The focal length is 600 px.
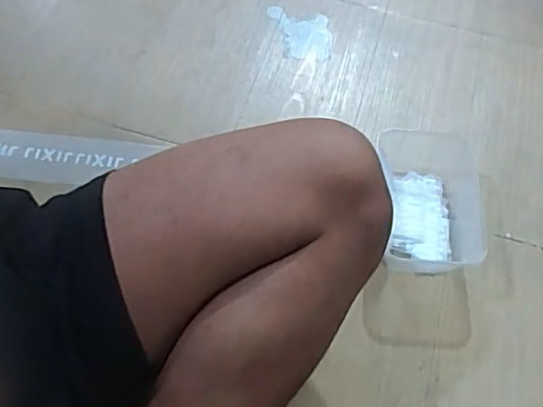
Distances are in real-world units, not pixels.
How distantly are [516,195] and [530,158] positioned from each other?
6.4cm

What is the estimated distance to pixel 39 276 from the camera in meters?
0.475

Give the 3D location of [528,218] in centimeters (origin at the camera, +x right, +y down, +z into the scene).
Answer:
(32.4, 1.8, 75.4)

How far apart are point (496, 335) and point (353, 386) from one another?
178 mm

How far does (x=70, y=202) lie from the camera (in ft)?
1.827

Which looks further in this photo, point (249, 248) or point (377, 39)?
point (377, 39)

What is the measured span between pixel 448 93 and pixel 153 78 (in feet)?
1.379

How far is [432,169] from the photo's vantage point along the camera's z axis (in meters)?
0.777

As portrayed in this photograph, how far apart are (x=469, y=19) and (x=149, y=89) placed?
0.497 metres

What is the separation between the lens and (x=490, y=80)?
856 mm

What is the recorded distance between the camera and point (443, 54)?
0.881 metres

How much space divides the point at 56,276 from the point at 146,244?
7.5 centimetres

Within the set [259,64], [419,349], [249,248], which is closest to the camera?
[249,248]

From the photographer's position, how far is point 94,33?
0.912m

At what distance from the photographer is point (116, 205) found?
1.656ft

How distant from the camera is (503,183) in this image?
774mm

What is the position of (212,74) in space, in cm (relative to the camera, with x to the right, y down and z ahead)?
(-8.3, -18.2, 83.8)

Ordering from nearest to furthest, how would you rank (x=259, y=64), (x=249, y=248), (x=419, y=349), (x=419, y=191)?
1. (x=249, y=248)
2. (x=419, y=349)
3. (x=419, y=191)
4. (x=259, y=64)

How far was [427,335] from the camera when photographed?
685 mm

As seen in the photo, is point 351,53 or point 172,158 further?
point 351,53

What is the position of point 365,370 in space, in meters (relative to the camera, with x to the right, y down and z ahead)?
(0.102, 0.181, 0.660)

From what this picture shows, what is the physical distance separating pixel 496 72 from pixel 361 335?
45.0 cm

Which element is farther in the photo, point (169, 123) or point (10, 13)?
point (10, 13)
